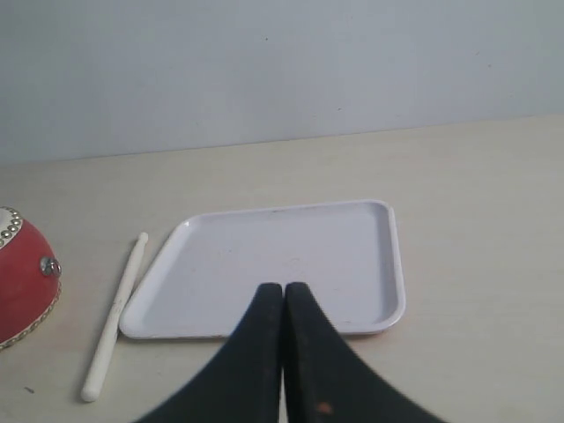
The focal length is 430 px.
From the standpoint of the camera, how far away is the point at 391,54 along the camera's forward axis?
625 mm

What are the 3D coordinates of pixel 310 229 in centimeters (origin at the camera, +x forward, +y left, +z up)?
(48.8, -3.4, -4.0)

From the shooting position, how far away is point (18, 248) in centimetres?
41.4

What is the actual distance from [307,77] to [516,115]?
30.9 centimetres

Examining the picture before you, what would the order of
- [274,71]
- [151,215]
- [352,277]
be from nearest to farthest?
[352,277] < [151,215] < [274,71]

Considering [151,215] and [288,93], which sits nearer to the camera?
[151,215]

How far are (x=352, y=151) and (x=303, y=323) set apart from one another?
0.58 meters

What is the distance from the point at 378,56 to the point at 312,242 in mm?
319

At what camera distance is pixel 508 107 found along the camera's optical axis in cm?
63.0

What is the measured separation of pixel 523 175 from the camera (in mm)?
506

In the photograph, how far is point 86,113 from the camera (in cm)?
81.0

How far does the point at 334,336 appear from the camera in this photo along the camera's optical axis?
8.8 cm

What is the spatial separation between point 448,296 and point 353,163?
0.932 feet

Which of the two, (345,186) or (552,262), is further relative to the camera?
(345,186)

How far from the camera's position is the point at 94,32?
2.343 feet

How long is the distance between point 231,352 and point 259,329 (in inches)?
0.41

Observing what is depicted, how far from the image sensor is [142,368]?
36.4 cm

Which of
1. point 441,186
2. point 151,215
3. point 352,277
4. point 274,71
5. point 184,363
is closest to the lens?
point 184,363

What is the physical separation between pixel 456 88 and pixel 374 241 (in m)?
0.32

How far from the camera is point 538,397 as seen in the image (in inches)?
11.07

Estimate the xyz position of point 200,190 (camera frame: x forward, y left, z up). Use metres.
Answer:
(0.636, 0.117, 0.005)

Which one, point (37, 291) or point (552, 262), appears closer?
point (552, 262)

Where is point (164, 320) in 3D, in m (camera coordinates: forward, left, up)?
(0.409, 0.109, -0.118)
